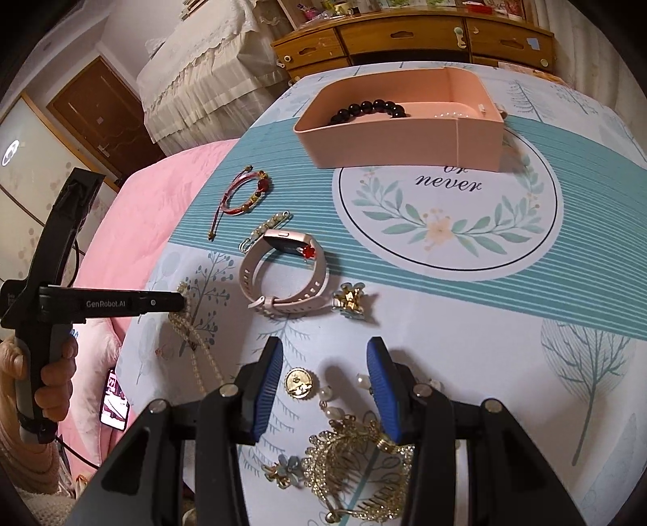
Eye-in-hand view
- Estimate, in the real 3D scene, the distance from the surface at (316, 451) to the surface at (180, 315). A rough figure will do. Tell me briefly.
- Straight line: 18 cm.
- If I drew a straight line from the surface at (277, 321) to the surface at (441, 342), how long would it be? A rough figure will do. Tell me briefly.
- Straight line: 11 cm.
- How much distance lies between the surface at (328, 229) and the surface at (312, 190), point to point? A rough figure will do. Tell me briefly.
- Just about 5 cm.
- Work out which of the surface at (449, 325) and the surface at (312, 190) is closer to the camera. Tell me briefly.
- The surface at (449, 325) is nearer.
